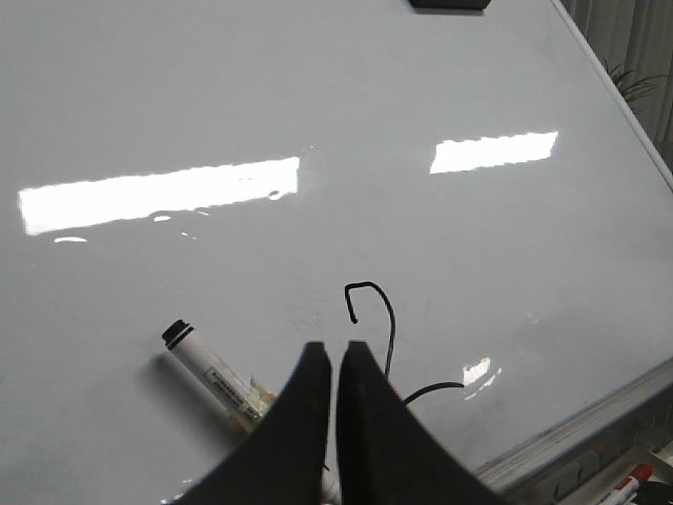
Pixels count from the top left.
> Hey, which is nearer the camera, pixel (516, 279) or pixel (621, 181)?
I'd say pixel (516, 279).
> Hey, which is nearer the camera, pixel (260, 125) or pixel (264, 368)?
I'd say pixel (264, 368).
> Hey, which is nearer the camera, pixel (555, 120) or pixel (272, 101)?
I'd say pixel (272, 101).
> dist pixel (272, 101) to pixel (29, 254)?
It comes to 19.6 cm.
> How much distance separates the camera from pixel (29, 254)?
Its depth is about 26.8 cm.
